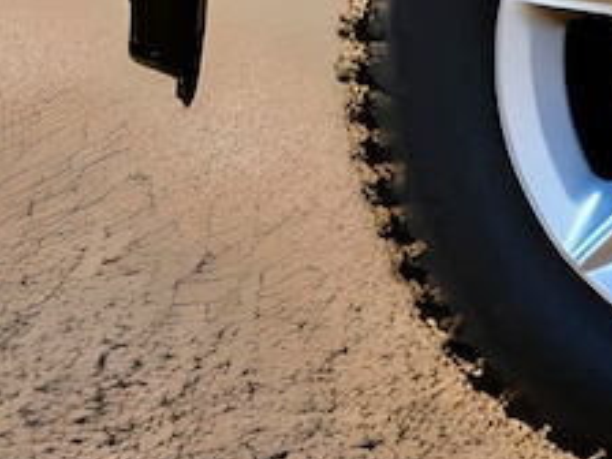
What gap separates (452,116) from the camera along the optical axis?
6.63 ft

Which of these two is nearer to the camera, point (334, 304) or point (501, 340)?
point (501, 340)

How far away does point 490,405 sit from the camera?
7.73ft

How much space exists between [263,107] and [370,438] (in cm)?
212

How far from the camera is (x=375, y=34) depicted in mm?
2031

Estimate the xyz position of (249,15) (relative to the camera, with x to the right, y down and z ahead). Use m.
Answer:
(-0.21, -0.82, 6.04)

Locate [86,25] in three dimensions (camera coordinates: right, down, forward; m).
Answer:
(-0.78, -0.72, 5.60)

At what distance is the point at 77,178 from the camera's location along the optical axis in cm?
349

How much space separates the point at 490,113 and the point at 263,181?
151 centimetres

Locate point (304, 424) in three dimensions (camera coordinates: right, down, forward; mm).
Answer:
(-3, 275, 2279)

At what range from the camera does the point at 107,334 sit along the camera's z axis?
2621 mm

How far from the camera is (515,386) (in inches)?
80.2

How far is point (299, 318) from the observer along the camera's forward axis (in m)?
2.71

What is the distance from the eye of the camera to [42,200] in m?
3.34

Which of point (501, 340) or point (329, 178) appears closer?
point (501, 340)

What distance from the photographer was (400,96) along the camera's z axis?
79.6 inches

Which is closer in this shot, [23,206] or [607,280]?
[607,280]

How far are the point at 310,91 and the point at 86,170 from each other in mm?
1078

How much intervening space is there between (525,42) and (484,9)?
0.07 metres

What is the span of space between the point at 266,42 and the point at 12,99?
1.38 meters

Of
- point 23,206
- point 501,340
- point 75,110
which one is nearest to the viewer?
point 501,340

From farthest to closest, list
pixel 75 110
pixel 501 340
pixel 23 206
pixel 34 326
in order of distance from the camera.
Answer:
pixel 75 110 > pixel 23 206 > pixel 34 326 > pixel 501 340

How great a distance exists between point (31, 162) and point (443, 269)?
1.78 m
